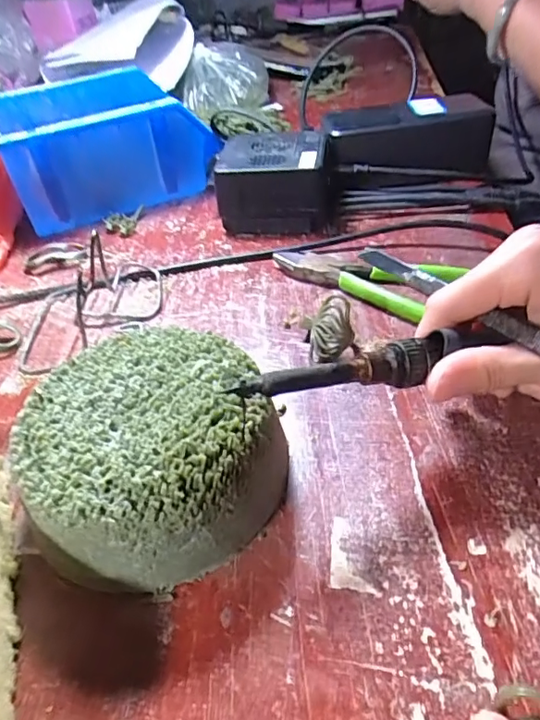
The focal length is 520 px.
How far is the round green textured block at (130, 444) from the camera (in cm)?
21.5
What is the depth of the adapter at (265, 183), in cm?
38.7
